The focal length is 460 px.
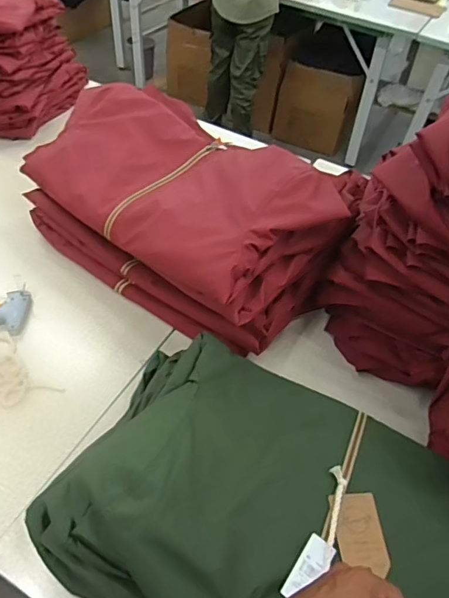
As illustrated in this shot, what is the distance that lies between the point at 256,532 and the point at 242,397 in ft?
0.60

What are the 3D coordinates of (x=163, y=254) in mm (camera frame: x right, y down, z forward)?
(-97, -69, 733)

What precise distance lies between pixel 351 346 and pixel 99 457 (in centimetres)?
48.2

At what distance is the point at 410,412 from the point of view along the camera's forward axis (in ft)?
2.59

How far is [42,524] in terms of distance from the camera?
23.09 inches

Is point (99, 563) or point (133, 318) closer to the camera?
point (99, 563)

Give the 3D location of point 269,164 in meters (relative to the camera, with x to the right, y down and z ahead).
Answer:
(0.077, -0.231, 0.810)

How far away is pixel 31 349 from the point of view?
0.81 m

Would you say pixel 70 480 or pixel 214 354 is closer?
pixel 70 480

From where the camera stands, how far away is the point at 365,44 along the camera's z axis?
2.29m

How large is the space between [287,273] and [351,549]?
0.41 meters

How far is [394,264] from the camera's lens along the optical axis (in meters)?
0.73

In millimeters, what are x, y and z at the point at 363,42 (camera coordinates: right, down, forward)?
(676, -1241, 2295)

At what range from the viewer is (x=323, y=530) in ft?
1.83

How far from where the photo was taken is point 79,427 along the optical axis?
2.371ft

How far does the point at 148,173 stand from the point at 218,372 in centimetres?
39.9

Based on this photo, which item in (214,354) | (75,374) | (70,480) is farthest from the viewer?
(75,374)

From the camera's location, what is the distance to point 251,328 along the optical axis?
76.6 centimetres

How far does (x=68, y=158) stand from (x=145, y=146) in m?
0.14

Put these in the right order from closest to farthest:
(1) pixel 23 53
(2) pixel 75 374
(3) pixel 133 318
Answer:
(2) pixel 75 374, (3) pixel 133 318, (1) pixel 23 53

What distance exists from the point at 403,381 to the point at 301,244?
295 mm

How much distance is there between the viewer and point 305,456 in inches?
24.54

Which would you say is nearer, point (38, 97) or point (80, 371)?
point (80, 371)
